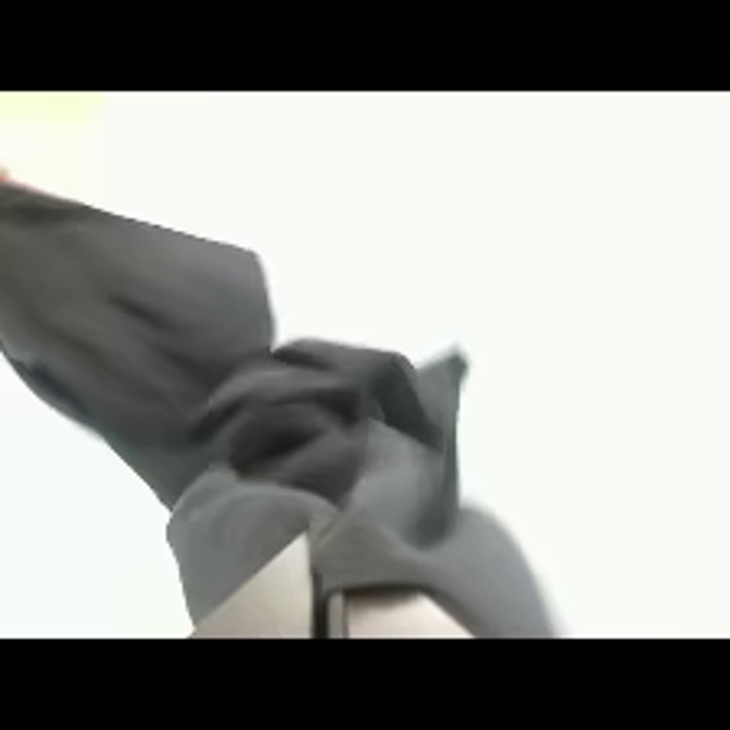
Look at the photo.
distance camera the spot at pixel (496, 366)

51.1 cm

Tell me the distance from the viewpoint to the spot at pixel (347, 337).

58.9 cm

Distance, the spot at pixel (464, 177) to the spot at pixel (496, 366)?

16.0 cm

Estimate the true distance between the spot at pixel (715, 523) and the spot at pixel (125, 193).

66.1 cm

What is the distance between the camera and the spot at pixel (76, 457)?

74.6 cm

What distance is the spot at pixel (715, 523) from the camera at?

42.1 cm

